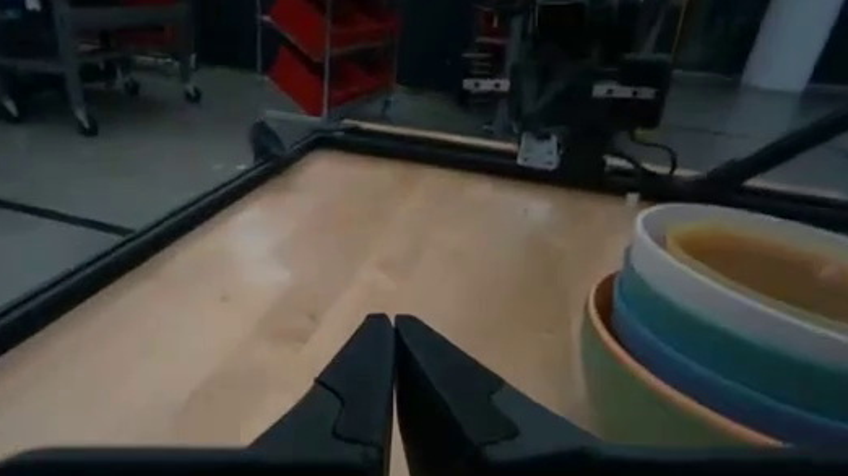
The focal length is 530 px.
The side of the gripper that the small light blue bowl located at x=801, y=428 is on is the right.
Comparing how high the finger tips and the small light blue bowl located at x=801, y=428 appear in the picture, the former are higher.
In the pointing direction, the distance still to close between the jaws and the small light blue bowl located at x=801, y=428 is 7.1 centimetres.
